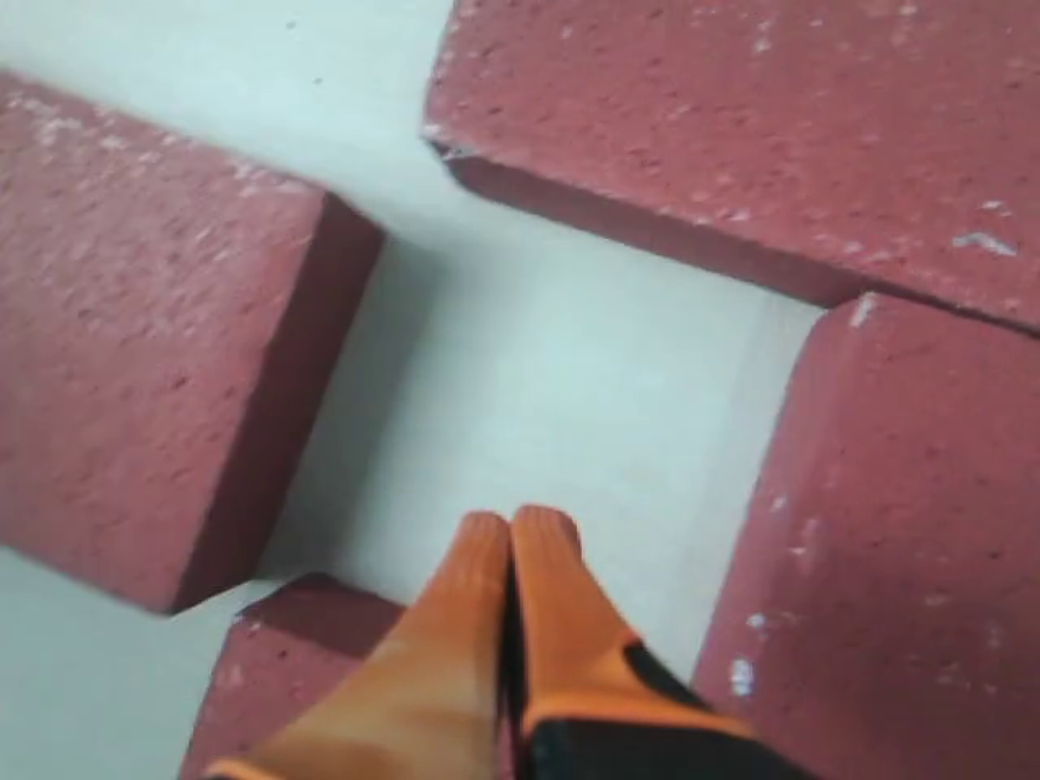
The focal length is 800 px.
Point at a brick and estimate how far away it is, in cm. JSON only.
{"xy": [182, 283], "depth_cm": 20.4}
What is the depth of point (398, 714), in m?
0.067
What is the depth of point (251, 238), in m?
0.202
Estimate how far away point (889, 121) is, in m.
0.186
